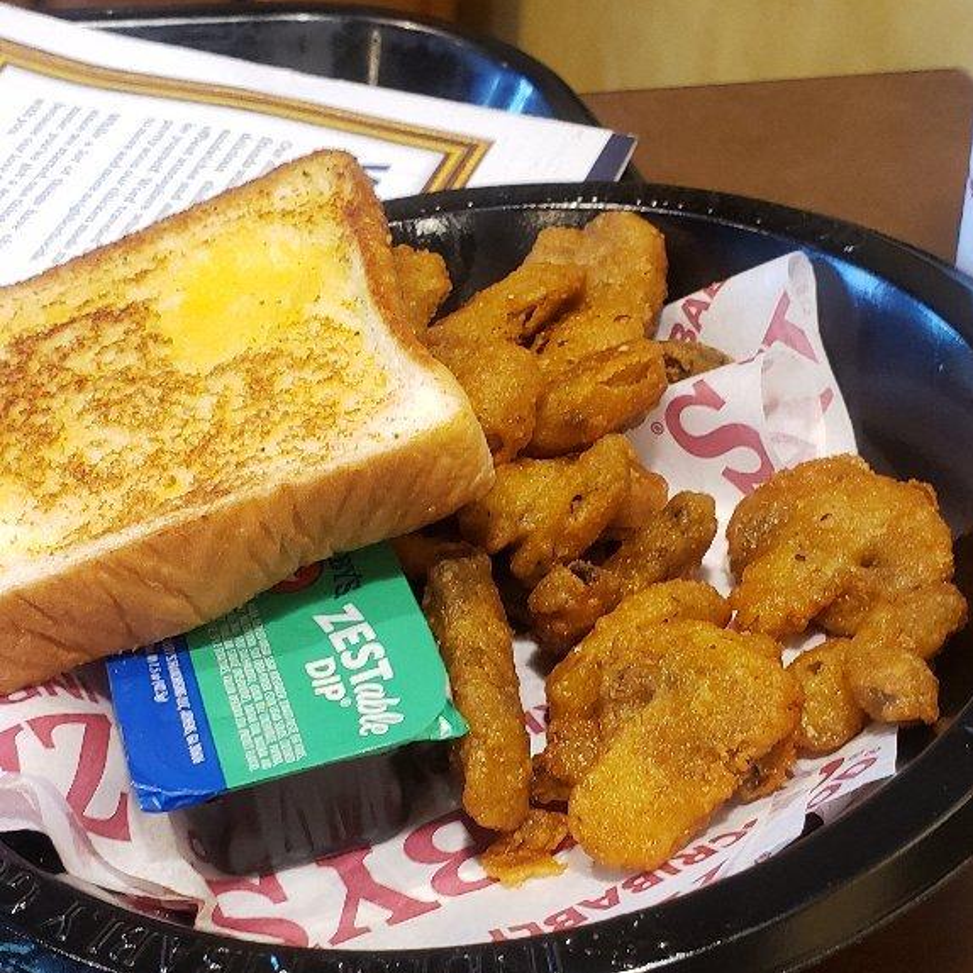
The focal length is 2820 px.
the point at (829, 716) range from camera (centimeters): 59
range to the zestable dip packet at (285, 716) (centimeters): 58
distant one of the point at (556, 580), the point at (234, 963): point at (556, 580)
